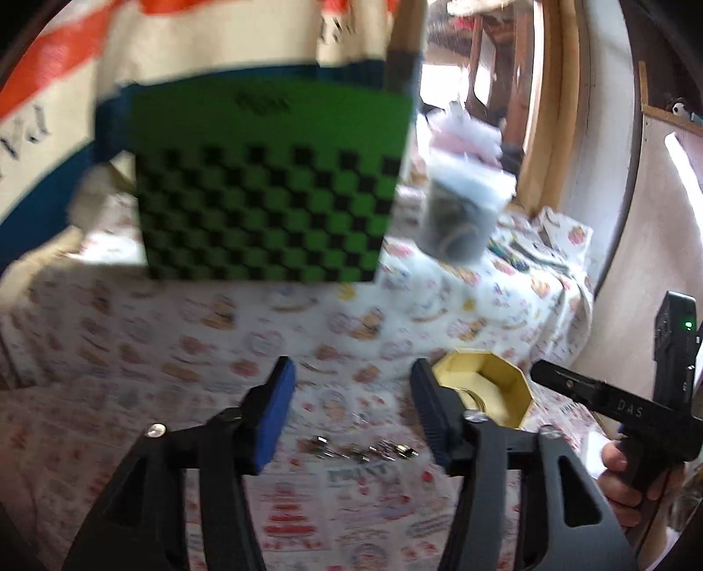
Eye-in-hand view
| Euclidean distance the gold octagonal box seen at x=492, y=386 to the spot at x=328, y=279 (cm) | 26.0 |
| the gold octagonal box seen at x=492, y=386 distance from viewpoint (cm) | 29.8 |
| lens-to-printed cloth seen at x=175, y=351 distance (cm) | 21.9 |
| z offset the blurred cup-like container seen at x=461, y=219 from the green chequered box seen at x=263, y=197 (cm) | 8.3 |
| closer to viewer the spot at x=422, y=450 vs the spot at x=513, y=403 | spot at x=422, y=450 |
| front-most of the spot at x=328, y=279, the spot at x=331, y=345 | spot at x=328, y=279 |
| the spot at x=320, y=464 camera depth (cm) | 20.3 |
